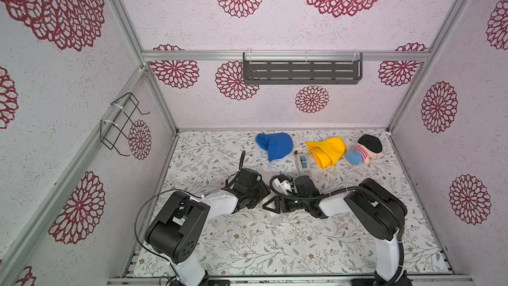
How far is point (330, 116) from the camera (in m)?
1.232
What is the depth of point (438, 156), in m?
0.948
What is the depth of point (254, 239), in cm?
86.1
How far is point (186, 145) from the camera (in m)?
1.170
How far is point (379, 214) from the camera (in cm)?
53.7
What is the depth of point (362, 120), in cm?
125.4
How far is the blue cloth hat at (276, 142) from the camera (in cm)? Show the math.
Real span ≈ 15.5 cm
Edges: (262, 148), (290, 137)
Span in pixels = sqrt((290 - 262)^2 + (148 - 137)^2) = 30 px
Focal length ≈ 230 px
Distance = focal length * real span / span in pixels = 230 * 15.5 / 30 = 118.8 cm
